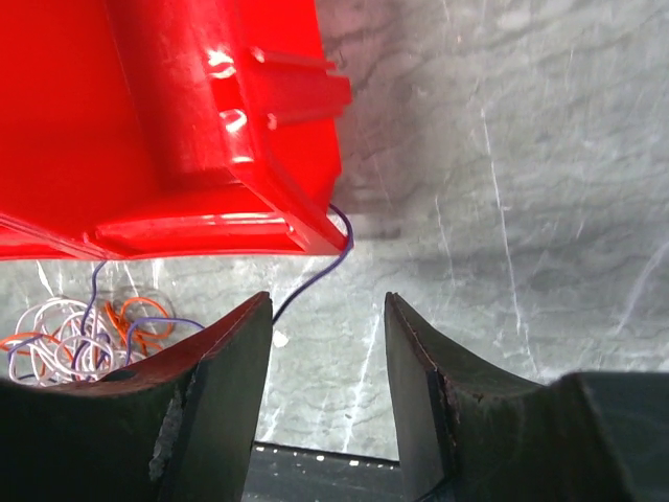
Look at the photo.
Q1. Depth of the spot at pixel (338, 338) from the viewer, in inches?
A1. 8.0 in

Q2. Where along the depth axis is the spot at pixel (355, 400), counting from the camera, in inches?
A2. 8.3 in

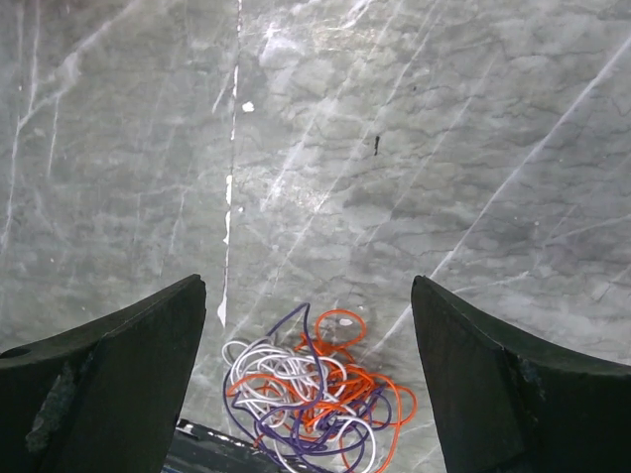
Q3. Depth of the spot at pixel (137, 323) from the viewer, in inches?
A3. 3.8 in

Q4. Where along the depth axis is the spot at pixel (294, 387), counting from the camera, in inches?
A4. 9.3 in

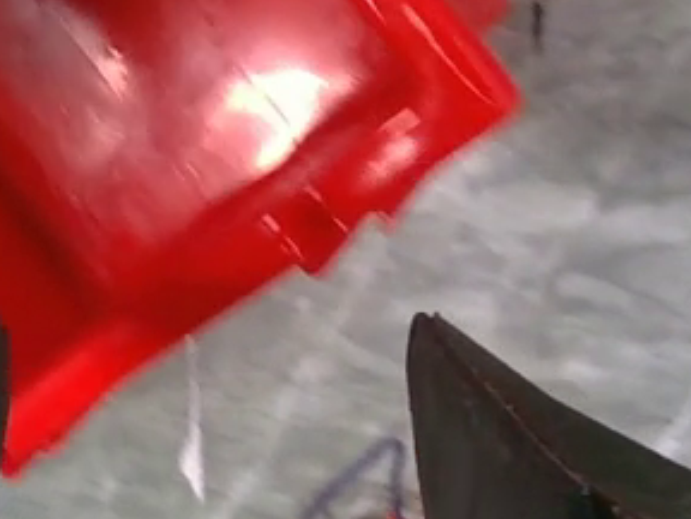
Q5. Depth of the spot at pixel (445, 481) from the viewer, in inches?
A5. 4.9 in

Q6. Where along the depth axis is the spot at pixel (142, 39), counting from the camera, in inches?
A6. 8.7 in

